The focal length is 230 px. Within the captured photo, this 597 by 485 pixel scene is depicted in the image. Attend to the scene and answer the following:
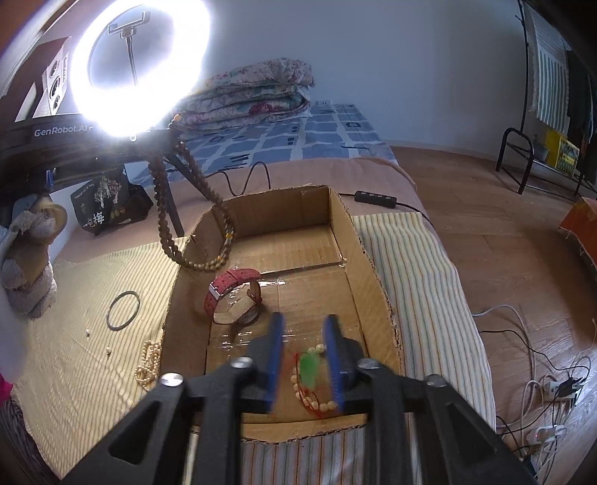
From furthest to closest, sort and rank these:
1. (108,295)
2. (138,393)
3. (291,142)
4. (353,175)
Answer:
(291,142) → (353,175) → (108,295) → (138,393)

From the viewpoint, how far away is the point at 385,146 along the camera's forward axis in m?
0.571

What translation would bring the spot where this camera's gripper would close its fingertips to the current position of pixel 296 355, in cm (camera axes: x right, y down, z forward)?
(-0.4, 5.0, 6.5)

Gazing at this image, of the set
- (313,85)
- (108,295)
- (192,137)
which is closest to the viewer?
(108,295)

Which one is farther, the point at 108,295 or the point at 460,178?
the point at 460,178

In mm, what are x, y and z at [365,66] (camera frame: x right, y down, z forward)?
(411, -1217, 1028)

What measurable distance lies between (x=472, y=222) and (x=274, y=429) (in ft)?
3.400

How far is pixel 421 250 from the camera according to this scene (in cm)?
26.8

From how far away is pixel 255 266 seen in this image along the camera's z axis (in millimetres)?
274

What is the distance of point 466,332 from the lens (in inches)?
7.52

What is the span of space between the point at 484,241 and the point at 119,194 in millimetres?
1180

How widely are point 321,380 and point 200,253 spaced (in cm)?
18.9

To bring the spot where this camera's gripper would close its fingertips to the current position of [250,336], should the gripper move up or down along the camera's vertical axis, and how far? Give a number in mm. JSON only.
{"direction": "down", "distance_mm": 40}

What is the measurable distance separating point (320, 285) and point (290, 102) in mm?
987

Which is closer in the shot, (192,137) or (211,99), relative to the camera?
(211,99)

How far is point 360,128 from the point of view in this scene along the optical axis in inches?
29.53

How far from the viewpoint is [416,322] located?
208mm

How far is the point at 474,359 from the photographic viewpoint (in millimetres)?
168

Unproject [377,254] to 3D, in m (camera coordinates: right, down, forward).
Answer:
(0.096, -0.006, 0.274)

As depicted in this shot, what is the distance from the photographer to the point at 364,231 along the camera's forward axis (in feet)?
0.997

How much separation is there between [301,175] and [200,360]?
0.385 meters

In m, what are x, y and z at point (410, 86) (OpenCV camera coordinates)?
(0.729, -1.141, 1.062)

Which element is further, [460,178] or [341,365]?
[460,178]

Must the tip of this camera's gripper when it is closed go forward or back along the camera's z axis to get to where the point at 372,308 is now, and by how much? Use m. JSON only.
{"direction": "forward", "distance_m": 0.052}

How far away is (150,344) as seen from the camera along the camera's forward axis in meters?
0.216

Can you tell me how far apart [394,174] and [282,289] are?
0.352m

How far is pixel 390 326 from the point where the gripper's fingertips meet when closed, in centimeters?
6.5
